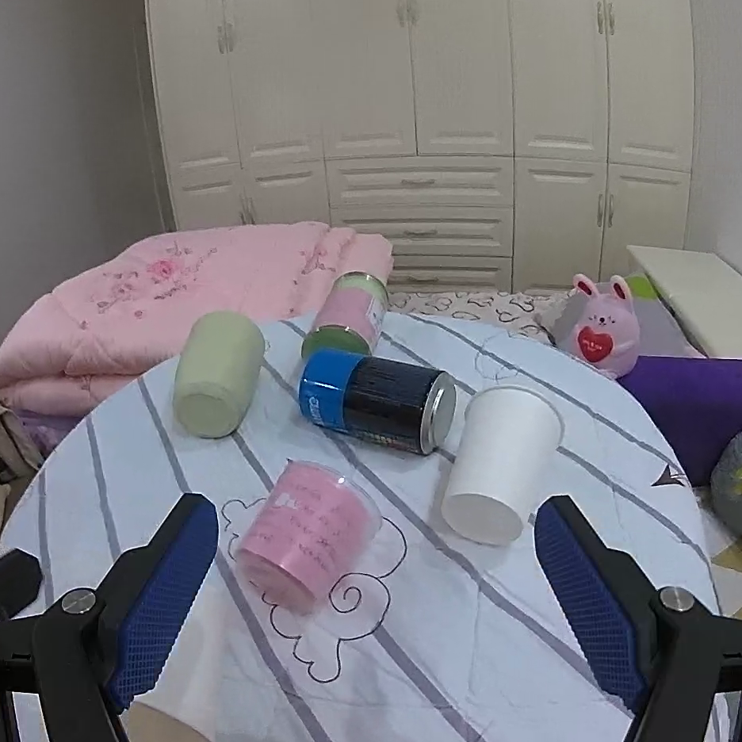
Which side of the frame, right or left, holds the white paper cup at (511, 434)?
right
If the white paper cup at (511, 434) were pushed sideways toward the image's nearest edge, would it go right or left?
right
